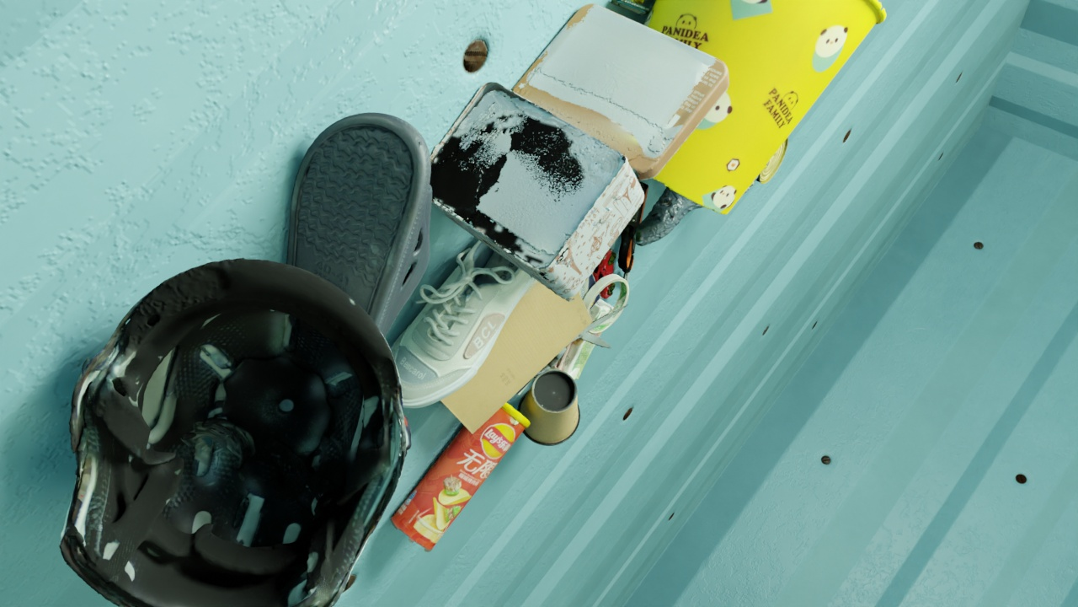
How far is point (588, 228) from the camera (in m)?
0.81
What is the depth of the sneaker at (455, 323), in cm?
80.9
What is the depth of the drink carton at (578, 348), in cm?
110.7
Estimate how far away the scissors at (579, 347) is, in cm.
101.4
